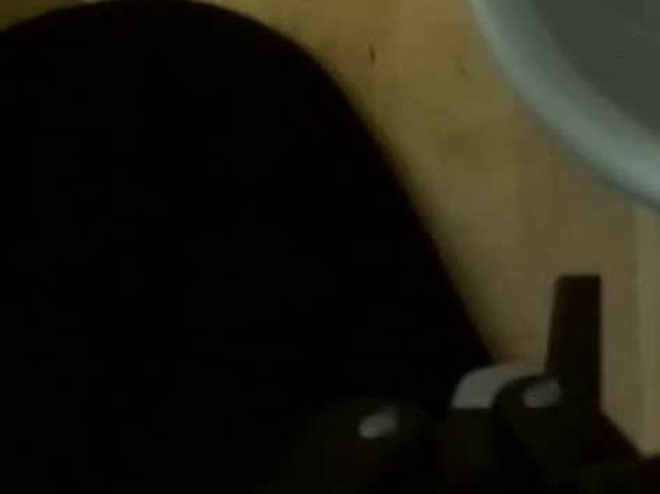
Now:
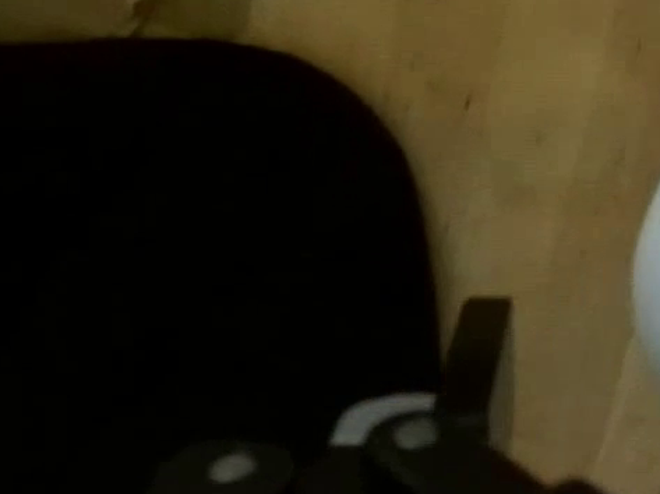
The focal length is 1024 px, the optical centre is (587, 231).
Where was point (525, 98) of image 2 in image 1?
[432, 25]
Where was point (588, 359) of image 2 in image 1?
hidden
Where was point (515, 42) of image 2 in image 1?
out of view
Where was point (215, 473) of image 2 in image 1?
on the gripper
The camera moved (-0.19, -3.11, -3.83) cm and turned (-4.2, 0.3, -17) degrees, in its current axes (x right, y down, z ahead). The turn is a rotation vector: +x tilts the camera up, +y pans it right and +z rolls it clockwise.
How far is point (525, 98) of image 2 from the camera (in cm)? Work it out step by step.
Same point in image 1: (432, 25)
Lens distortion: small
Corrected for the turn = (432, 25) rotated by (4.2, -0.3, 17) degrees = (503, -92)
Disparity in y = -92 - 98 = -190 px
Pixels from centre = -92 - 231 = -323 px
Depth = (focal length * move down - pixels from centre * move ahead) / disparity = (1024 * (-3.11) - (-323) * (-3.83)) / (-190) = (-3184.64 - 1237.09) / (-190) = -4421.73 / (-190) = 23.3 cm
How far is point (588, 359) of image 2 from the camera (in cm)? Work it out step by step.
Same point in image 1: hidden, so can't triangulate
Estimated depth ≈ 25.8 cm
